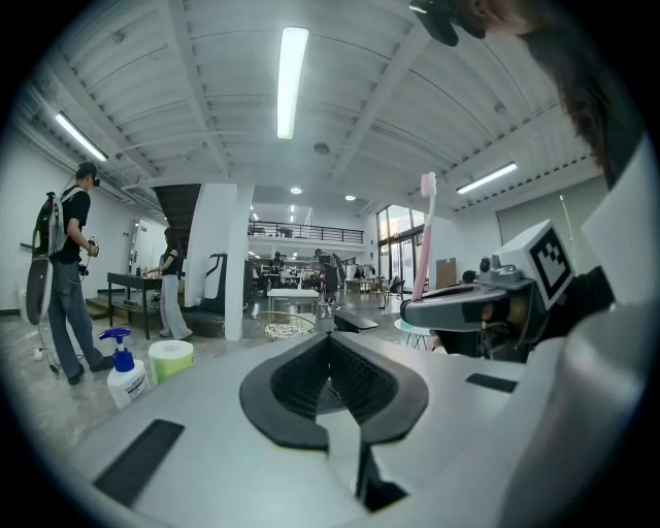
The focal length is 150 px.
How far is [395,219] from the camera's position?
5675 mm

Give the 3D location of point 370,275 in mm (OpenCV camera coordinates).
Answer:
(1482, 574, 5245)

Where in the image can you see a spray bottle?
(124, 374)

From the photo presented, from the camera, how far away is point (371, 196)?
9.494 ft

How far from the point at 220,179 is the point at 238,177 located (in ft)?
1.192

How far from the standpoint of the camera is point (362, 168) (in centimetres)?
238.9

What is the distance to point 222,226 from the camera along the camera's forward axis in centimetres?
244.4

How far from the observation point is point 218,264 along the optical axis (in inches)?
93.10

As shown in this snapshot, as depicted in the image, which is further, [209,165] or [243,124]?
[209,165]

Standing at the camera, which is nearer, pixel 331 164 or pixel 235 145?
pixel 235 145

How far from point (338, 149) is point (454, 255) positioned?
4123 mm

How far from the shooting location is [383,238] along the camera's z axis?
5.612 m

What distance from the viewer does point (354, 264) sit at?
5400 mm

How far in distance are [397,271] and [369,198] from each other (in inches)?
140.42

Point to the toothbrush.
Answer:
(426, 236)

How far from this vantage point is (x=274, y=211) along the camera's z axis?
5156 mm

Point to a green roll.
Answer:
(170,359)

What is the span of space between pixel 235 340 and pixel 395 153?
12.092ft

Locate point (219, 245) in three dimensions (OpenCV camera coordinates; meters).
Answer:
(-1.946, -0.240, 2.438)

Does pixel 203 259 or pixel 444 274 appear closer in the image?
pixel 203 259
